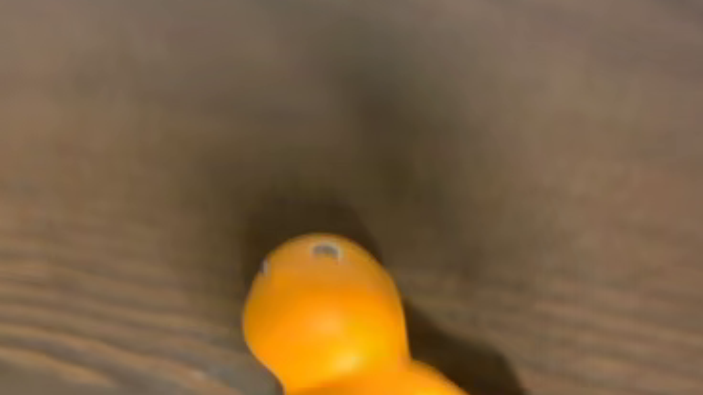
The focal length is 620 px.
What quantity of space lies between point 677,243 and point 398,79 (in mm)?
158

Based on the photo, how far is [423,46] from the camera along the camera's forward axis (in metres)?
0.34

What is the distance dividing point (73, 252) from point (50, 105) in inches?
3.27

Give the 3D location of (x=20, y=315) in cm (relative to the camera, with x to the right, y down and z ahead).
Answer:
(-15.6, 5.5, 27.5)

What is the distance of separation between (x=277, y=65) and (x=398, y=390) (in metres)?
0.19

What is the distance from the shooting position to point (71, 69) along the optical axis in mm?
324

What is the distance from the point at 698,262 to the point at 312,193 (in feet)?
0.61

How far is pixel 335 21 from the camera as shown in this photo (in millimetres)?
344

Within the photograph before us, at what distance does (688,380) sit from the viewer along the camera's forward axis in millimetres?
285

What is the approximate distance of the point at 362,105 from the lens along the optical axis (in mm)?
326

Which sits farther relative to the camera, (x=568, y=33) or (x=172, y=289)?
(x=568, y=33)

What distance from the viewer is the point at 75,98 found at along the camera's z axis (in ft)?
1.04

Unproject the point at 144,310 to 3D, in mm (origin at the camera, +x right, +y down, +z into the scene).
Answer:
(-97, 53, 280)

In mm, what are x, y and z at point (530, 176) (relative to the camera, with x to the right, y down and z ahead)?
(87, -10, 317)

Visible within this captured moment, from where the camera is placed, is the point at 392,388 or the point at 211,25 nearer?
the point at 392,388

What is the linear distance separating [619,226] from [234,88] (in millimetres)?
204

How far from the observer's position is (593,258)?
304 mm

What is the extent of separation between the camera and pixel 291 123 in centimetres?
32.0

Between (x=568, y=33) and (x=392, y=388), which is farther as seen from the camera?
(x=568, y=33)

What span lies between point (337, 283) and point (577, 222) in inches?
5.64

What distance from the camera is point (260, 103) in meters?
0.32

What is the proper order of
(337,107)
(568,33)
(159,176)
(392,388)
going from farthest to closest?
(568,33), (337,107), (159,176), (392,388)

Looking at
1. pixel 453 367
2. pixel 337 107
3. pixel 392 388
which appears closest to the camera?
pixel 392 388
